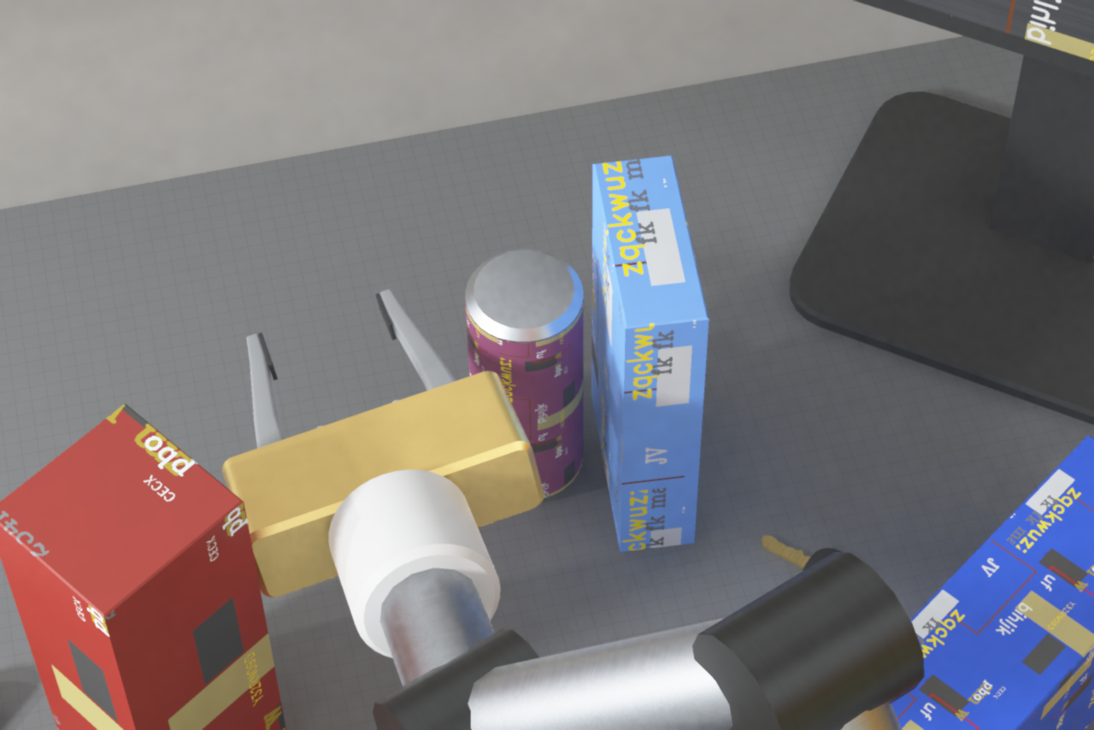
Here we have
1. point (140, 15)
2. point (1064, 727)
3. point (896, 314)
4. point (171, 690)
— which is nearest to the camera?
point (171, 690)

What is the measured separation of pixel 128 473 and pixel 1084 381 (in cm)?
50.3

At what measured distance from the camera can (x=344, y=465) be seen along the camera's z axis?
107.1 centimetres

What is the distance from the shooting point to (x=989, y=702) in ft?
3.486

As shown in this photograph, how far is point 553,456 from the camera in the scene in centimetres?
121.6

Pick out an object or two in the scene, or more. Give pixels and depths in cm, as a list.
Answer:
- box (647, 351): 110.2 cm

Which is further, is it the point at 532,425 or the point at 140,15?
the point at 140,15

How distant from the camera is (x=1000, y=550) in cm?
110.7

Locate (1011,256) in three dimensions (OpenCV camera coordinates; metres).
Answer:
(0.238, -0.056, 1.321)

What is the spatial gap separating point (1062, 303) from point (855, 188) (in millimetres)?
126

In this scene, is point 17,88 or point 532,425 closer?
point 532,425

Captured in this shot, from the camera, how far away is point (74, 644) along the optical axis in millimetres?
1029

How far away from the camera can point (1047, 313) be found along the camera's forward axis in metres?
1.298

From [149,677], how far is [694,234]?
0.439m

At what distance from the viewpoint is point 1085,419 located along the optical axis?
1.266m

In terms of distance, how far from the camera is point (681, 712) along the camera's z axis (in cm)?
87.9

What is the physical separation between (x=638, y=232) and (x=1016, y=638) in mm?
236

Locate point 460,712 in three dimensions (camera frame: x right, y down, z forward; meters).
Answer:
(-0.032, 0.127, 0.943)
